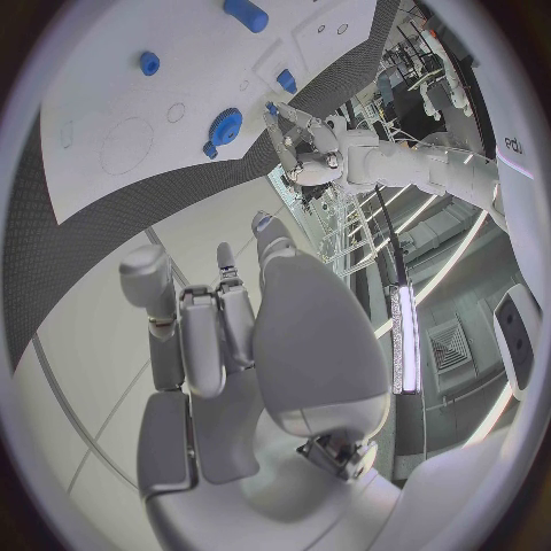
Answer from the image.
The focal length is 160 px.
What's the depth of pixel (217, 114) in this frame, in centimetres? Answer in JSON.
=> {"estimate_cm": 17.9}
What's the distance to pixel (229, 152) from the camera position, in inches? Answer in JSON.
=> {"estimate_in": 12.1}
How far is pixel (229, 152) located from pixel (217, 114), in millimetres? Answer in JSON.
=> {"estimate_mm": 133}
